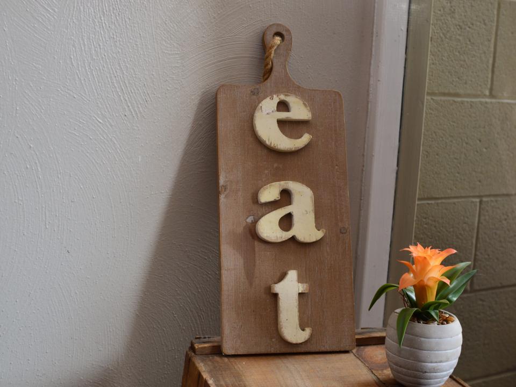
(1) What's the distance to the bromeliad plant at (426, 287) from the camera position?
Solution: 117.7 cm.
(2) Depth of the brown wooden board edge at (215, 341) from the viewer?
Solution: 131.5 cm.
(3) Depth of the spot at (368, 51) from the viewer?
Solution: 145.5 cm.
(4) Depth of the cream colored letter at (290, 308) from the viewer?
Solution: 130.8 cm.
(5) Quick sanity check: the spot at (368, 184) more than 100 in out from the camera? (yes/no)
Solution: No.
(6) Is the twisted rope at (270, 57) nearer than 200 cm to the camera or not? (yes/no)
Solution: Yes.
